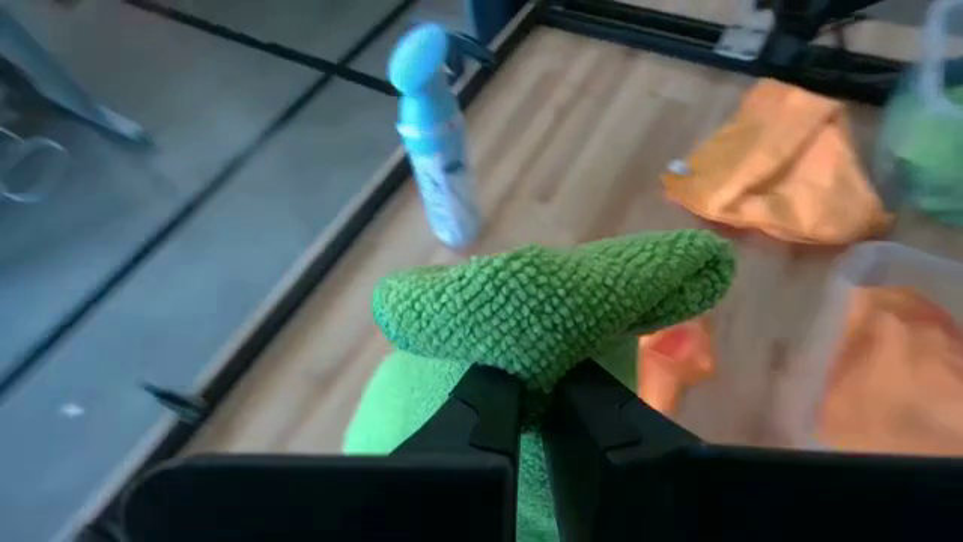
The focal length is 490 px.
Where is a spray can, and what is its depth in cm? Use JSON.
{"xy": [429, 113], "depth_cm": 42.4}
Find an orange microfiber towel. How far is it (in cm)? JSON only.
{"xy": [774, 179], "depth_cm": 57.1}
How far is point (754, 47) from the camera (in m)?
0.69
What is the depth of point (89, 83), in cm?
234.3
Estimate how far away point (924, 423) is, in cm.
30.4
